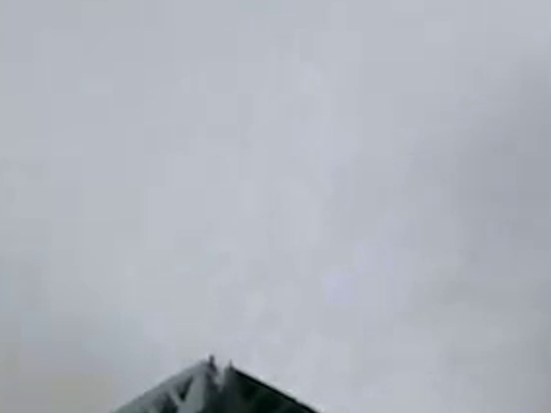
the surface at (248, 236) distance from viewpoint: 24.3 cm
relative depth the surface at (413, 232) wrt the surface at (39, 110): -5.0 cm
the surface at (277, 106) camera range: 26.7 cm
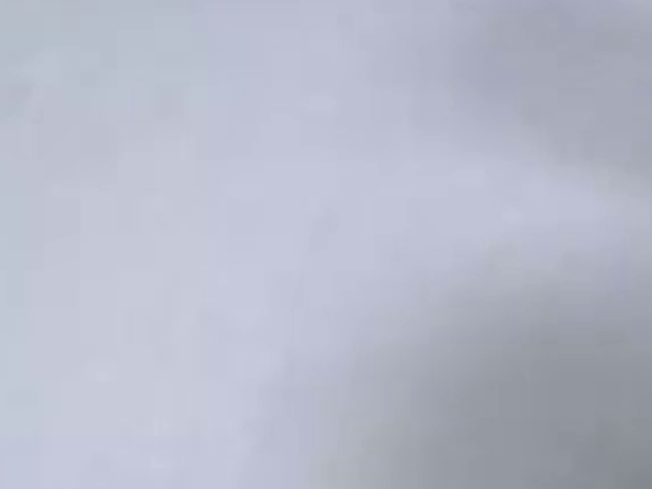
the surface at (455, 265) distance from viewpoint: 28.0 cm
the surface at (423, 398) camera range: 25.0 cm
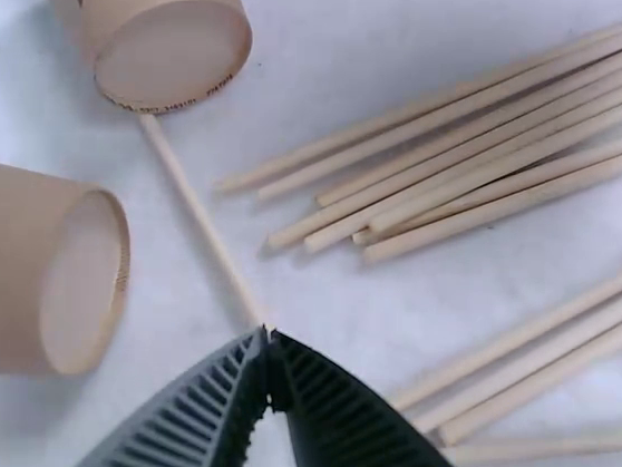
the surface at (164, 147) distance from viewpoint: 18.2 cm
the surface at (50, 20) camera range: 20.9 cm
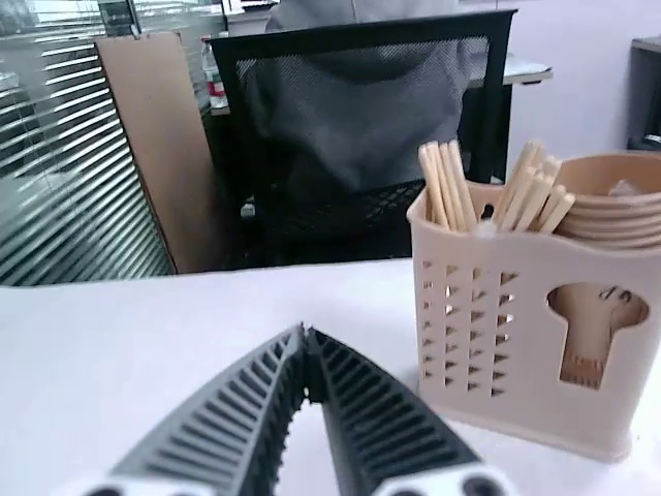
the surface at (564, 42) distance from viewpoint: 210.6 cm
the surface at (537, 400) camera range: 29.5 cm
